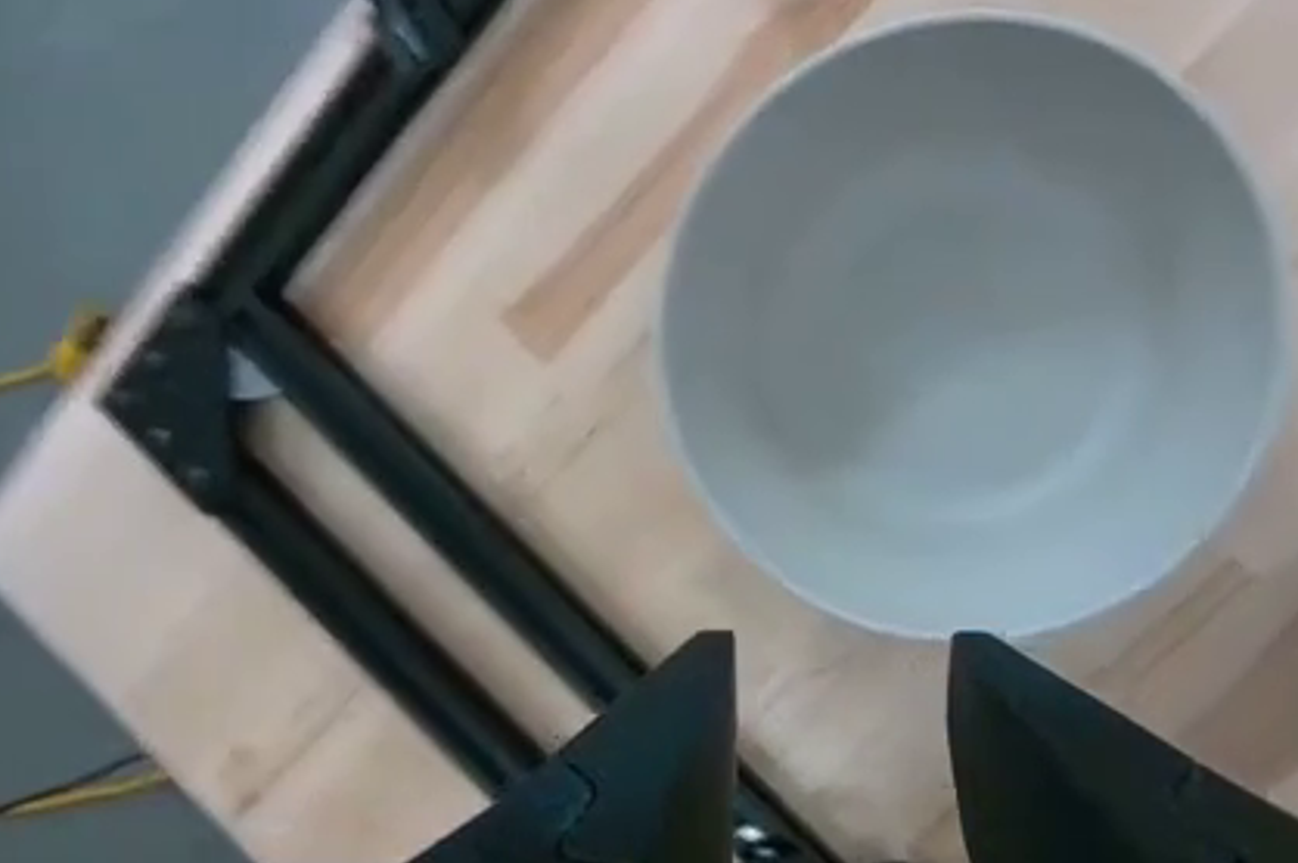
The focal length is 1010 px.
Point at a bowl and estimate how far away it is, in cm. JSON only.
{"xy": [976, 336], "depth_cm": 34.0}
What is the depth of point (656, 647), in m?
0.379
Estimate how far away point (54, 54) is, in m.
1.357
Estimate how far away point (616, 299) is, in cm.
36.2
